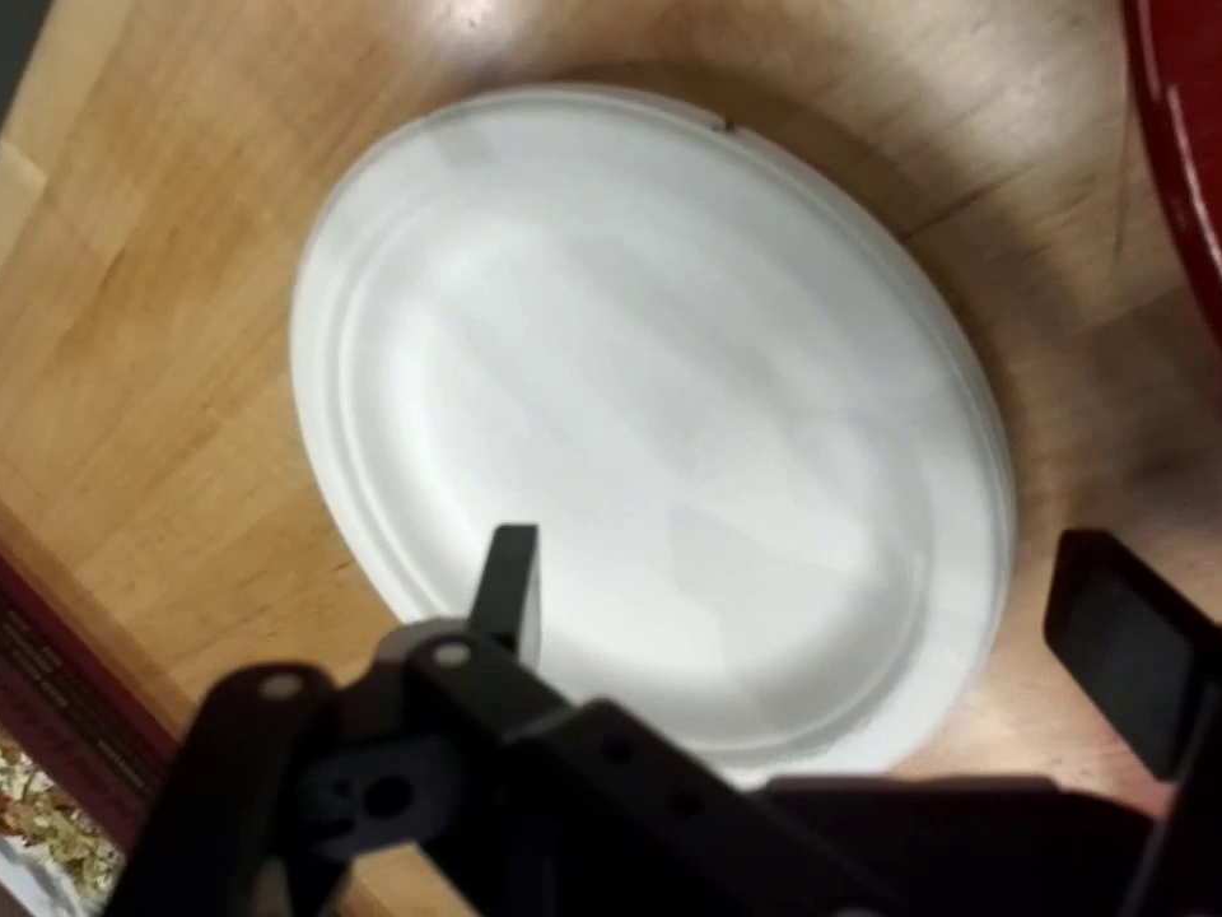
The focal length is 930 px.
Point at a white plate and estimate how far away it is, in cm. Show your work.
Pixel: (632, 354)
Endpoints: (308, 246), (1006, 582)
Apparent span = sqrt((1006 - 308)**2 + (582 - 246)**2) = 775 px
True span ~ 14.2 cm
Distance from the camera = focal length * true span / apparent span = 930 * 14.2 / 775 = 17.0 cm
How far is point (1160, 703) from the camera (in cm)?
12.9
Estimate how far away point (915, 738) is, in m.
0.169
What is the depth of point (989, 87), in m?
0.133
